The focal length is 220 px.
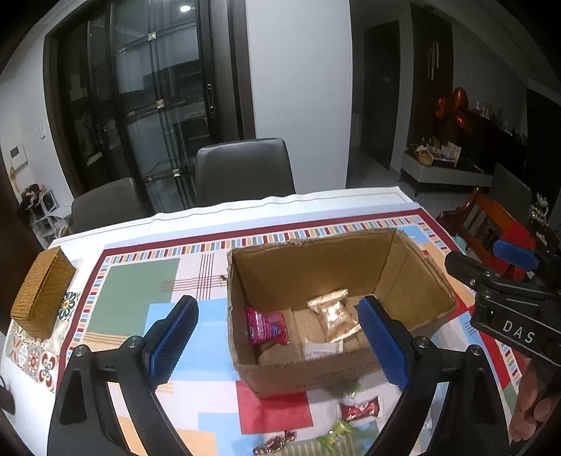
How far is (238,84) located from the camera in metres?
0.95

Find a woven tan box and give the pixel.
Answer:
[42,291]

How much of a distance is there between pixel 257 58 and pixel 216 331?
1.24 m

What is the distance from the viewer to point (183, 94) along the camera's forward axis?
1.01m

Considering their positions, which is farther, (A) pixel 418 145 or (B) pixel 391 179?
(B) pixel 391 179

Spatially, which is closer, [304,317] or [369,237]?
[369,237]

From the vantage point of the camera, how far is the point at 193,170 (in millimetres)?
1371

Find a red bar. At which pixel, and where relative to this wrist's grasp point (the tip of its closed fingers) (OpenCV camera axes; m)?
[359,410], offset (0.106, 0.188, 0.067)

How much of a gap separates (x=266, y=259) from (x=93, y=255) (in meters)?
0.59

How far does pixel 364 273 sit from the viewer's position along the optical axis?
314 mm

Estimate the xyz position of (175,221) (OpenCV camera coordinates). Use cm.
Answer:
(-29.6, -4.8, 57.4)

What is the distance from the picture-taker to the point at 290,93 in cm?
100.9

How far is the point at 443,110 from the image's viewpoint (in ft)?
5.06

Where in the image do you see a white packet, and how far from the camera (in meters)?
(323, 349), 0.260 meters

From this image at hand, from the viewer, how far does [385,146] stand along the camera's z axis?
2.51 metres

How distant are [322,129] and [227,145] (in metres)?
0.68

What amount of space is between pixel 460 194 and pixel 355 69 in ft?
7.86

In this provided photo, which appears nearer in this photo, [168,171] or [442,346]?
[442,346]

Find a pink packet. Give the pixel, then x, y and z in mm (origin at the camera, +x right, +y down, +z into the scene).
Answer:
[267,326], at (-15, 121, 278)

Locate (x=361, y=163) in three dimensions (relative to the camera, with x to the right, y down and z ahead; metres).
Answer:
(1.143, -1.021, 2.684)

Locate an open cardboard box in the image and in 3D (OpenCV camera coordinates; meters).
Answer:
(316,270), at (0.053, 0.044, 0.293)

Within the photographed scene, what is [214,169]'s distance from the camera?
2.607ft
